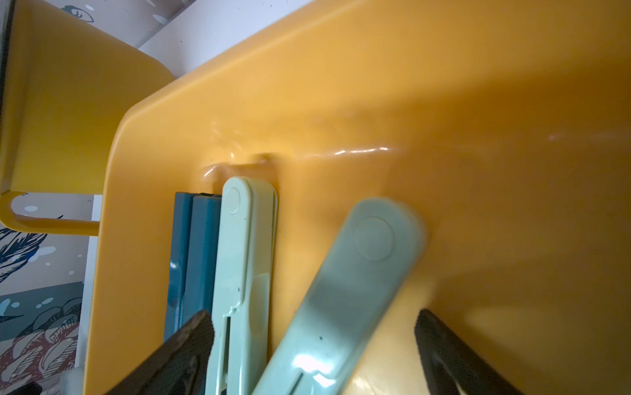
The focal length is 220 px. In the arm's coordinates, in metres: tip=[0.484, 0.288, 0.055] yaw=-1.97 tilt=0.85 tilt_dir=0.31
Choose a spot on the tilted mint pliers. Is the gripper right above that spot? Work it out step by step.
Tilted mint pliers: pixel (355, 287)
Spot straight below the gripper: (324, 316)
Error right in the image ≈ 0.016 m
Error up in the image ≈ 0.013 m
Image right, in the arm's axes = (cos(yaw), sin(yaw)) = (cos(-1.97), sin(-1.97)) = (-0.389, -0.921)
Image up, in the arm's axes = (-sin(yaw), cos(yaw)) = (0.921, -0.389)
Move = error right × image right + error up × image up = 0.016 × (-0.389, -0.921) + 0.013 × (0.921, -0.389) = (0.006, -0.020) m
Goal = tip + move = (0.484, 0.288) + (0.006, -0.020) = (0.490, 0.268) m
Length of the move = √(0.006² + (-0.020)²) = 0.021 m
Lined up (within 0.02 m)? 0.021 ≥ 0.02, so no
